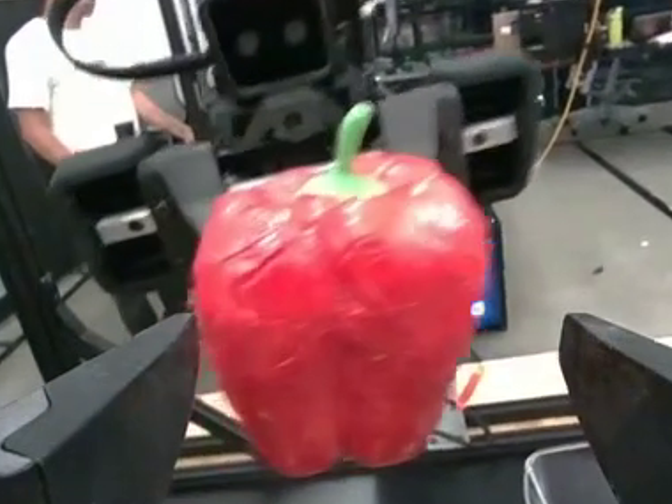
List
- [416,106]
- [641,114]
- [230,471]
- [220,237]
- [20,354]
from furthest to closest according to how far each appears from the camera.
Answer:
[641,114]
[20,354]
[230,471]
[416,106]
[220,237]

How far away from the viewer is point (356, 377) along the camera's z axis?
4.52 inches

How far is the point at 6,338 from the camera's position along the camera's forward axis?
3.299 m

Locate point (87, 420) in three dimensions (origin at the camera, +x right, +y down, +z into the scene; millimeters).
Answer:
(-29, 20, 68)

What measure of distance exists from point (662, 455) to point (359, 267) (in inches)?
2.17

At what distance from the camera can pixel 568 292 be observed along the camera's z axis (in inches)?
103.70

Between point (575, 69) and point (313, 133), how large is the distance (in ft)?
16.262

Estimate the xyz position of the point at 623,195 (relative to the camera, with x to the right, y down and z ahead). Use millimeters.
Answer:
(1792, -353, 3564)

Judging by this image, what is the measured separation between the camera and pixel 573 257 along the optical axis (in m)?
2.935

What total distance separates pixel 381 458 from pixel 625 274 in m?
2.881

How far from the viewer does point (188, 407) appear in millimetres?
100

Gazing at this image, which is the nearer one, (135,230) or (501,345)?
(135,230)

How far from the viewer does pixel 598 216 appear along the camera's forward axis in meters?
3.346

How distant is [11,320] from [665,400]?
3969 millimetres

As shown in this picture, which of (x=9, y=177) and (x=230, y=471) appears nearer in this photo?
(x=9, y=177)

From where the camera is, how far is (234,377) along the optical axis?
0.117 meters

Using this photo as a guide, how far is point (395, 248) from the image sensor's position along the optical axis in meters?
0.105
